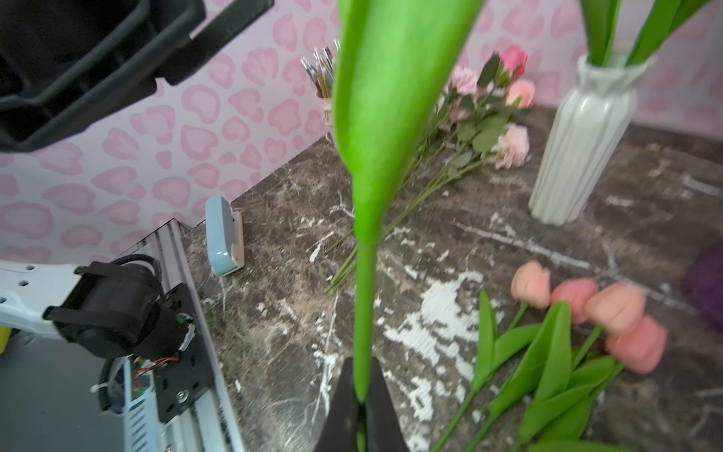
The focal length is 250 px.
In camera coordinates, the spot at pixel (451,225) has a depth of 38.4 centimetres.
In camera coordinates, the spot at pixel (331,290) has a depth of 37.0 centimetres.
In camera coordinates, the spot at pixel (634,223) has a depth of 31.7 centimetres.
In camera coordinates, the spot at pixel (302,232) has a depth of 46.0 centimetres.
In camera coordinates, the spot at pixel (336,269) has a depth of 39.2 centimetres.
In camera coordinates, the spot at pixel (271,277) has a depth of 41.5 centimetres.
